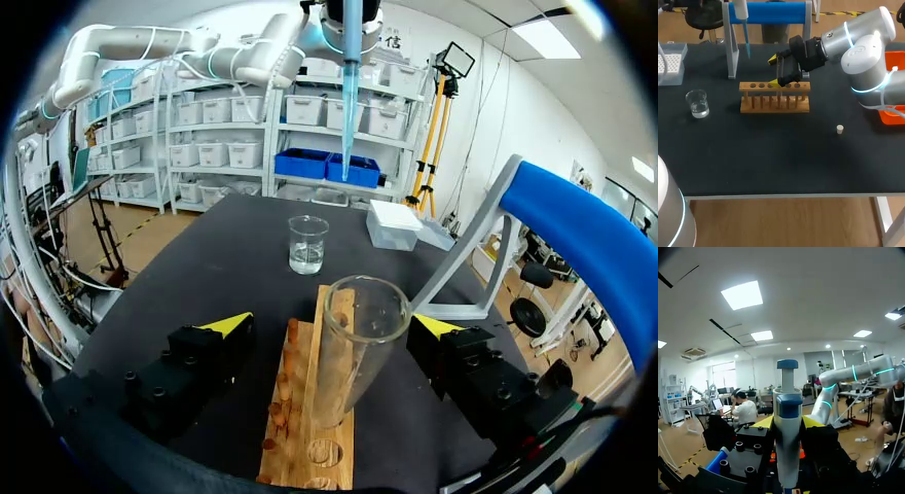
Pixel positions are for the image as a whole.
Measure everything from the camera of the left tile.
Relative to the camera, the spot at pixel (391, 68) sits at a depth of 1.2 m.
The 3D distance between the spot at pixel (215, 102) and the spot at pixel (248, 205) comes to 1.6 m.
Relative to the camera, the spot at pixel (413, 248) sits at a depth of 0.5 m.
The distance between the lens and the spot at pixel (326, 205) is 0.6 m.
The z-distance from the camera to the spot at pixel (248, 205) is 0.6 m.
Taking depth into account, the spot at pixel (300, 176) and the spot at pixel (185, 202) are 1.4 m apart.
